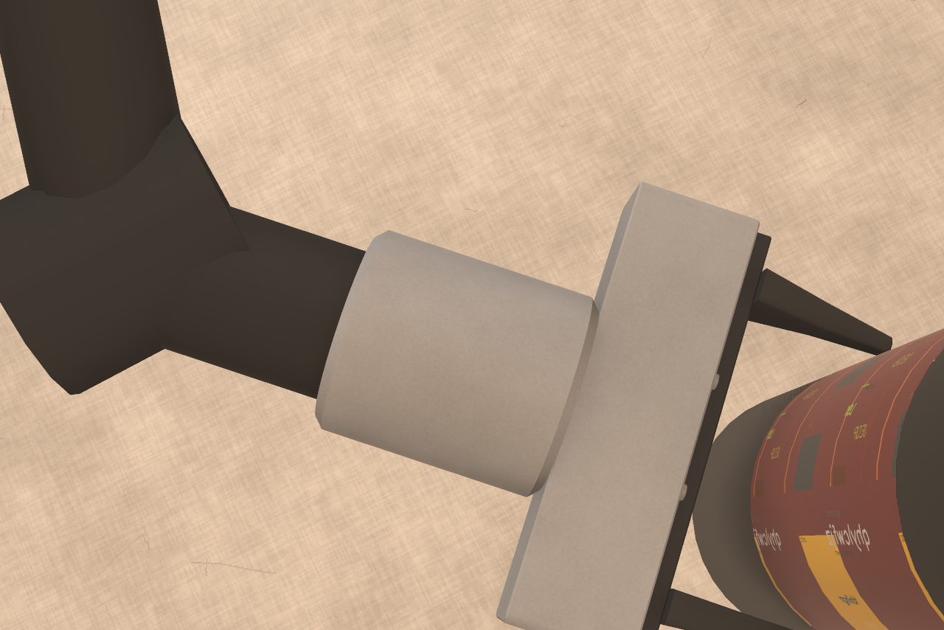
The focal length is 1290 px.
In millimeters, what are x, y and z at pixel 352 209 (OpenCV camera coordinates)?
(-66, -59, 713)

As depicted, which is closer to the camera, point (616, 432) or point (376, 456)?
point (616, 432)

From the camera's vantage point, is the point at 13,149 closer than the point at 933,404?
No

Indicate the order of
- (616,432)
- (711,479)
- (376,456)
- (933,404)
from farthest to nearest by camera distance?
(376,456) > (711,479) > (616,432) > (933,404)

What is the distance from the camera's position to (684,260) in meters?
0.381

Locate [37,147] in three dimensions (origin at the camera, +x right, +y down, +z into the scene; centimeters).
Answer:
(-12.3, -4.7, 36.4)

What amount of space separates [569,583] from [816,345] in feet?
1.221

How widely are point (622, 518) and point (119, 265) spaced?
0.159 meters

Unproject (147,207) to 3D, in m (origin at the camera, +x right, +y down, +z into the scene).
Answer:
(-0.091, -0.030, 0.361)

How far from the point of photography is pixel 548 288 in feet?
1.240

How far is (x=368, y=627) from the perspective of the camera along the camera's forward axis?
0.662 m

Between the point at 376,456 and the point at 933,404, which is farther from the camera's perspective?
the point at 376,456

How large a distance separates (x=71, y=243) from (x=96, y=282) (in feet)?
0.042

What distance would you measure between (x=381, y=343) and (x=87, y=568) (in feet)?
1.244

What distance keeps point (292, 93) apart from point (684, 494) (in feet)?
1.412

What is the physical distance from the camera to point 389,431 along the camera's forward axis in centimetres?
36.8

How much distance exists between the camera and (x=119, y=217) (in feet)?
1.181

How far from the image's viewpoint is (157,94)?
37.2cm

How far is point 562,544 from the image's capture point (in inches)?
14.35

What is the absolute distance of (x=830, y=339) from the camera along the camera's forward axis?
39.9 centimetres

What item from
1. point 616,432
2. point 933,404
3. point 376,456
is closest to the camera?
point 933,404

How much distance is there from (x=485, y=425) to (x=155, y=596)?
0.368m

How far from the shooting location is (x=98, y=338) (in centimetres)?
36.6
